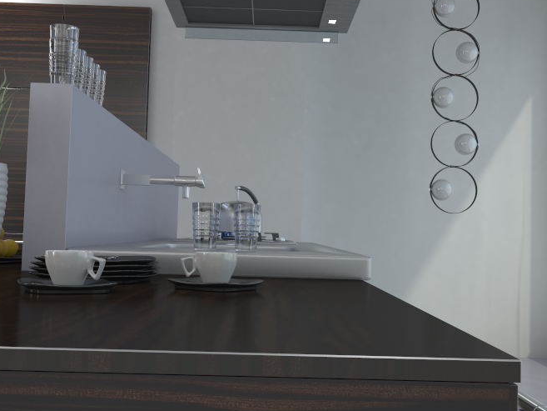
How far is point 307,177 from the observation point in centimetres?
604

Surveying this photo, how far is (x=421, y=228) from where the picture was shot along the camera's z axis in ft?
19.8

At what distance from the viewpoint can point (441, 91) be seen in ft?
17.5

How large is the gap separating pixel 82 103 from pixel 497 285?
4.84 m

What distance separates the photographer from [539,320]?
6.02 meters

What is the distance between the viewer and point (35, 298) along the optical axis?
1089 mm

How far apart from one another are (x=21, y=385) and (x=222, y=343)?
18 centimetres

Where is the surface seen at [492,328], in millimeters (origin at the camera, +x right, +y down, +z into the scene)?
(1780, 994, 6008)

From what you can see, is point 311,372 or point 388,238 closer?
point 311,372

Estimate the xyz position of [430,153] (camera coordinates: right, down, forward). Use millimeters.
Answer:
(1295, -425, 6051)

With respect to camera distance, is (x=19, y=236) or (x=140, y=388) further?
(x=19, y=236)

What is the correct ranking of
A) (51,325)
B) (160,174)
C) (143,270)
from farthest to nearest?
1. (160,174)
2. (143,270)
3. (51,325)

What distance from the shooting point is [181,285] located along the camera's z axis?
1.33m

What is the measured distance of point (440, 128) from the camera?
19.9 ft

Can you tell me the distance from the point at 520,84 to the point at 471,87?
41 centimetres

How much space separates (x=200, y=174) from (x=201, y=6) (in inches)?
57.3

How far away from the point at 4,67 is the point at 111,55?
738mm

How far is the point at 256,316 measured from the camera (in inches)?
37.2

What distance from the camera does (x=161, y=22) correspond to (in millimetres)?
5197

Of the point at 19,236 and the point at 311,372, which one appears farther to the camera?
the point at 19,236

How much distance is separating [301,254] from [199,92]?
3586mm

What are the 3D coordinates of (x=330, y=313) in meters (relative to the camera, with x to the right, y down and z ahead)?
(0.08, 0.15, 1.01)

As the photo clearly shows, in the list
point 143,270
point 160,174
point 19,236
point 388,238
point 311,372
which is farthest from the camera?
point 388,238
